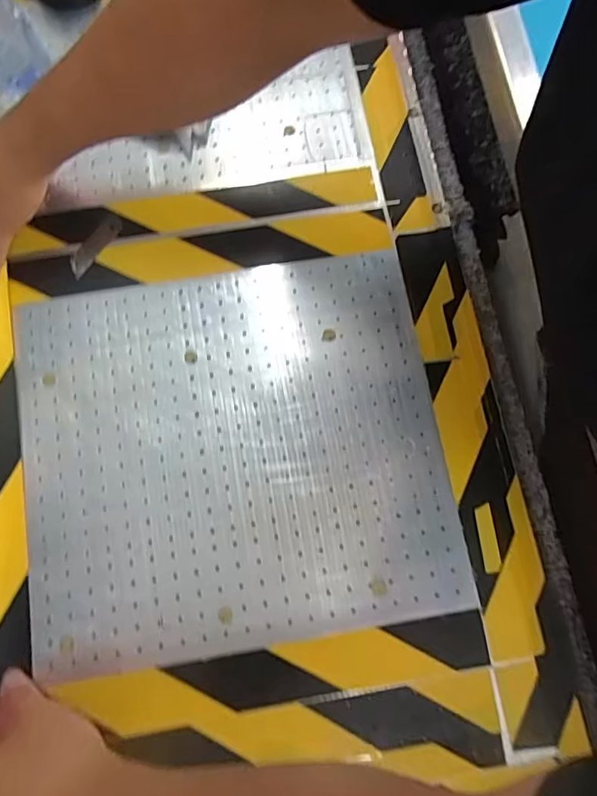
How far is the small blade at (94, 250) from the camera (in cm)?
44.2
